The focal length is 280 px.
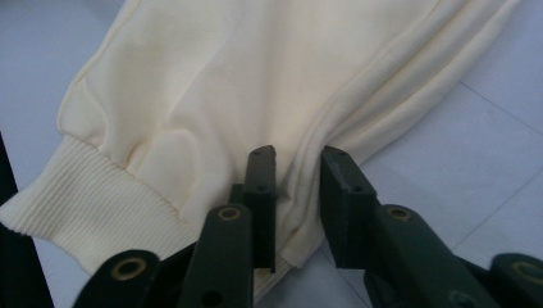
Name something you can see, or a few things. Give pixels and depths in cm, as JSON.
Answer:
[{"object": "ribbed cuff", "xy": [82, 198], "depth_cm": 9.8}, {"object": "cream sweatshirt", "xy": [256, 82], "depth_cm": 10.5}]

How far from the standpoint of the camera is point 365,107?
0.095 metres

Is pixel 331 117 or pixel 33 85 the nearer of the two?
pixel 331 117

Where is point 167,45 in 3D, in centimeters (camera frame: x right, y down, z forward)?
(-4.6, -4.8, 12.4)

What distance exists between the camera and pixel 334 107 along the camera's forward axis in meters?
0.092

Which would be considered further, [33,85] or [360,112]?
[33,85]

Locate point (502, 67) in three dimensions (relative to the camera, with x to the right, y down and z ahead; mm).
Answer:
(101, -37, 120)

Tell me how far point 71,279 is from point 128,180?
0.073 m

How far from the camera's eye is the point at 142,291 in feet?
0.166

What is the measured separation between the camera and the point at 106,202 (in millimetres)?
99

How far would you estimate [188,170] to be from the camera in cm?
10.1

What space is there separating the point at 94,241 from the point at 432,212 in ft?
0.411

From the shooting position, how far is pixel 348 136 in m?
0.096

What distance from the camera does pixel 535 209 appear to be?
0.100 m

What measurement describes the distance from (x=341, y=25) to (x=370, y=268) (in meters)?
0.086

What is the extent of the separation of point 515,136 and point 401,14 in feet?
0.220

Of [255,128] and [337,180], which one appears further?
[255,128]

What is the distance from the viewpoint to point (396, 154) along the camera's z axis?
0.115m
